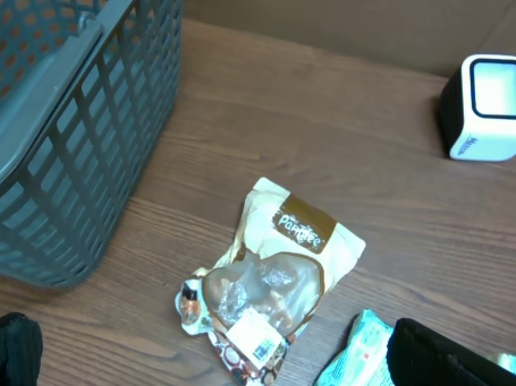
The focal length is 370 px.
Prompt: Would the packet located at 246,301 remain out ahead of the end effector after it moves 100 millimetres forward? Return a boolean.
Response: true

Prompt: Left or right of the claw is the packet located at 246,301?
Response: right

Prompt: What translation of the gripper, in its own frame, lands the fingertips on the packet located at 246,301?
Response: right 37 millimetres, down 191 millimetres, forward 233 millimetres

